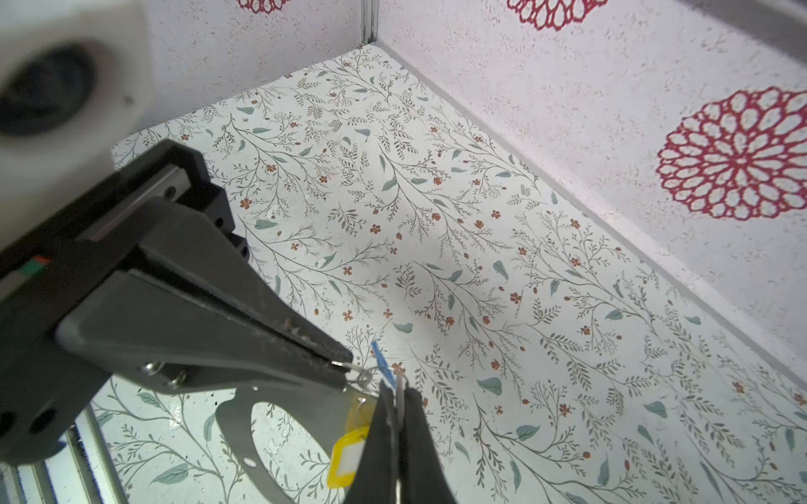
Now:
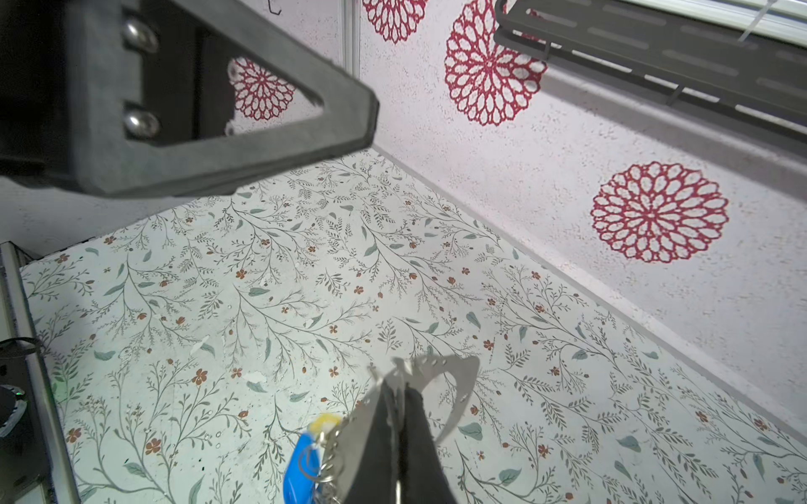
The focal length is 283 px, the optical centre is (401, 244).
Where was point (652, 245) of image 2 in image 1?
[730, 199]
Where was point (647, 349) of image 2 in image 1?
[689, 313]
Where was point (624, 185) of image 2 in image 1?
[716, 120]
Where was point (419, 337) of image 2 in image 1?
[440, 285]
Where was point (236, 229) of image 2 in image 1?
[237, 151]
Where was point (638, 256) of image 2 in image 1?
[706, 210]
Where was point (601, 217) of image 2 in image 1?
[671, 159]
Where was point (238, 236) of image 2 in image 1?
[241, 159]
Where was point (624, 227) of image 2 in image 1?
[699, 174]
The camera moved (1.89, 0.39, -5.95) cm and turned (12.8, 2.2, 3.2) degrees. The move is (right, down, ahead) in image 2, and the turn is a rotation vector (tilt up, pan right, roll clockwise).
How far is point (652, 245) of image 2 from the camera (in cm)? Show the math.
In image 1: (730, 199)
Lens distortion: small
Without the rotation = (730, 199) rotated by (-12.8, -2.2, -3.2) degrees = (699, 246)
Shift in x = 699 - 652 = 47 px
Pixels from centre = 699 - 401 = 298 px
Depth = (focal length * move right - pixels from centre * move ahead) / shift = (283 * 1.89 - 298 * (-5.95)) / 47 = (534.87 - (-1773.1)) / 47 = 2307.97 / 47 = 49.1 cm
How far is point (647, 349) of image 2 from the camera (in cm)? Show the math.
In image 1: (689, 313)
Lens distortion: small
Without the rotation = (689, 313) rotated by (-12.8, -2.2, -3.2) degrees = (693, 364)
Shift in x = 693 - 647 = 46 px
Pixels from centre = 693 - 401 = 292 px
Depth = (focal length * move right - pixels from centre * move ahead) / shift = (283 * 1.89 - 292 * (-5.95)) / 46 = (534.87 - (-1737.4)) / 46 = 2272.27 / 46 = 49.4 cm
